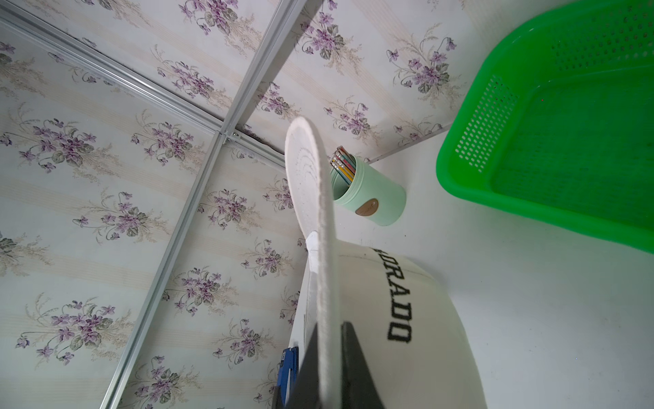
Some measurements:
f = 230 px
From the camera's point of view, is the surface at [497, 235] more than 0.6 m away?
no

